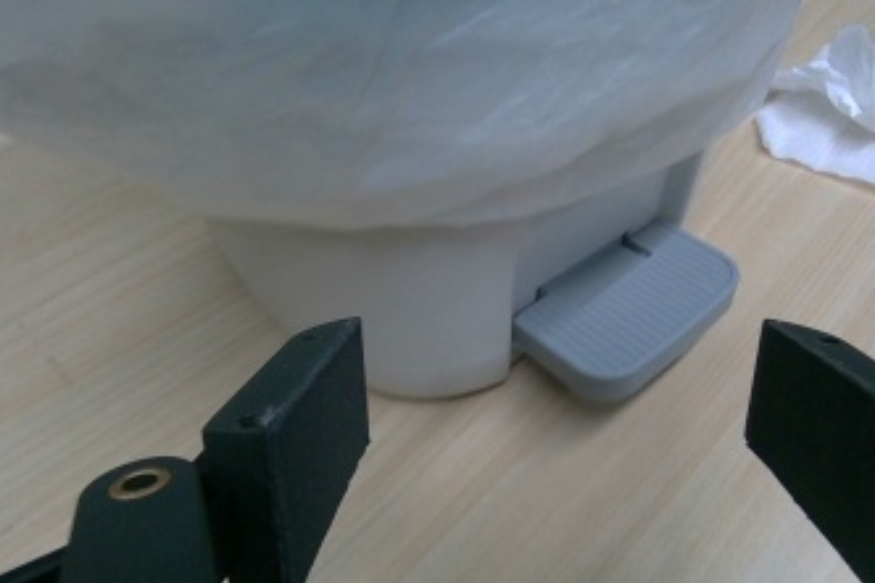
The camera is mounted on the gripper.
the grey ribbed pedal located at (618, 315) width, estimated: 4.3 centimetres
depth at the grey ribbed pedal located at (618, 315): 17.0 centimetres
